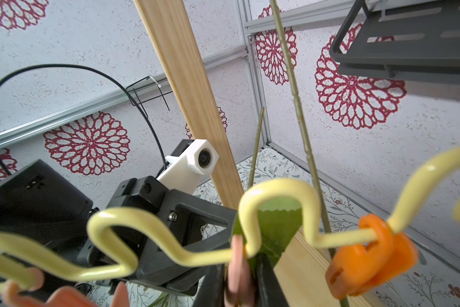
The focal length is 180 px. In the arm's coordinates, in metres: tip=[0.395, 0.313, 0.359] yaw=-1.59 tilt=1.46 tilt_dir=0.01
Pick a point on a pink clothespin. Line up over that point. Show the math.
Pink clothespin: at (237, 250)
Where the gripper would land: (240, 265)
Offset right in the picture ≈ 0.004 m
Offset up in the picture ≈ -0.005 m (measured in the arm's xy plane; from this camera angle, the point appears above the landing spot)
Picture right, in the arm's axes = (cos(yaw), sin(yaw)) = (cos(-1.59), sin(-1.59)) = (-0.019, -1.000)
Picture up, in the arm's axes = (-sin(yaw), cos(yaw)) = (1.000, -0.019)
Move = offset right × picture right + offset up × picture up = 0.004 × (-0.019, -1.000) + (-0.005) × (1.000, -0.019) = (-0.005, -0.004) m
Target = tip + move = (0.395, 0.313) + (-0.005, -0.004) = (0.390, 0.309) m
Distance to move = √((-0.005)² + (-0.004)²) = 0.006 m
Lined up already (within 0.02 m)? 0.006 < 0.02, so yes
